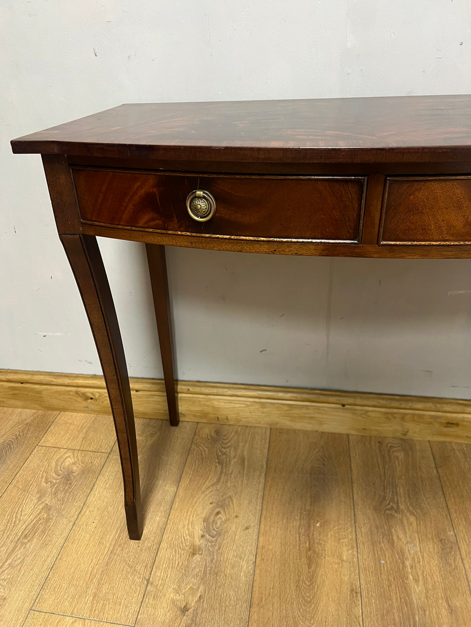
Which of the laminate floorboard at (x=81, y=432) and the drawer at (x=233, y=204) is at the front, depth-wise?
The drawer.
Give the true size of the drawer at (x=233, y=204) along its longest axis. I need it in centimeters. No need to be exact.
42 cm.
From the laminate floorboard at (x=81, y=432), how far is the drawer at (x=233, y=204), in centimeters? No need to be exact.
97 cm.
